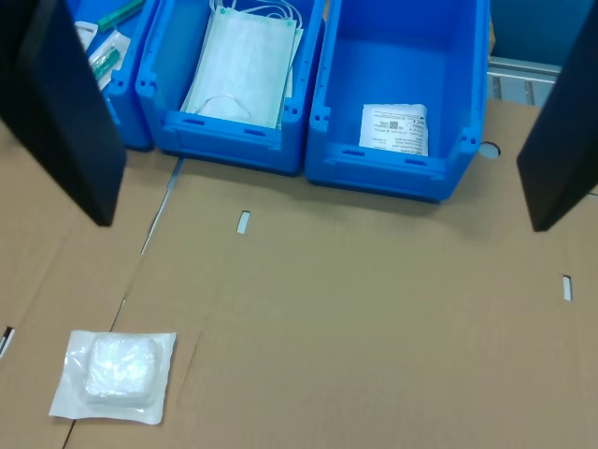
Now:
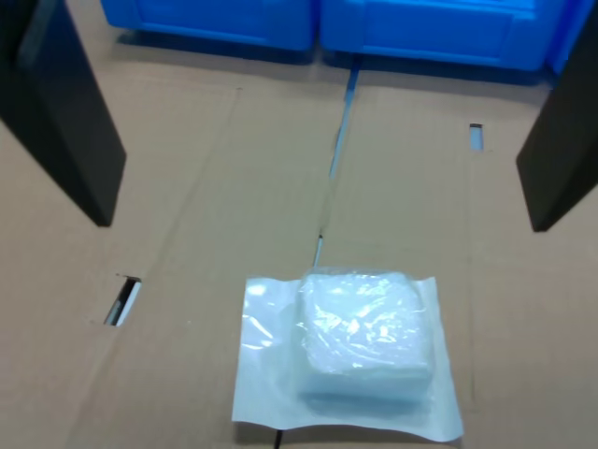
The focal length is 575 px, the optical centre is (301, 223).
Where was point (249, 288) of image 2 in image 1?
[72, 337]
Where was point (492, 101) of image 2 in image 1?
[265, 190]
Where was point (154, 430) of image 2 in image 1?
[13, 417]
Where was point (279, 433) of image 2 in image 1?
[74, 421]
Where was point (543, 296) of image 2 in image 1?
[238, 341]
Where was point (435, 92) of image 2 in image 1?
[230, 181]
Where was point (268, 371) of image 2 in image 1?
[74, 387]
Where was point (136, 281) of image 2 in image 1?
[12, 328]
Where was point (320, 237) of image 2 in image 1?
[124, 299]
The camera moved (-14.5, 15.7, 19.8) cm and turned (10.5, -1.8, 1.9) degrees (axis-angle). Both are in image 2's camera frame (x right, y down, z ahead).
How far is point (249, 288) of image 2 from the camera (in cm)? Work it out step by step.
Same point in image 1: (72, 337)
Lens distortion: small
With the camera's turn undone = (72, 337) rotated by (-10.5, 1.8, -1.9) degrees = (86, 458)
Shift in y = 458 - 288 = 170 px
Pixels from centre = 458 - 223 = 235 px
Depth = (focal length * move down - pixels from centre * move ahead) / shift = (575 * 15.7 - 235 * 19.8) / 170 = (9027.5 - 4653) / 170 = 4374.5 / 170 = 25.7 cm
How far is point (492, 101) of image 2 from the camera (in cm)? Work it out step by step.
Same point in image 1: (265, 190)
Lens distortion: small
With the camera's turn undone = (265, 190) rotated by (-10.5, 1.8, -1.9) degrees = (284, 297)
Shift in x = 284 - 492 = -208 px
Pixels from centre = 284 - 301 = -17 px
Depth = (focal length * move right - pixels from centre * move ahead) / shift = (575 * (-14.5) - (-17) * 19.8) / (-208) = (-8337.5 - (-336.6)) / (-208) = -8000.9 / (-208) = 38.5 cm
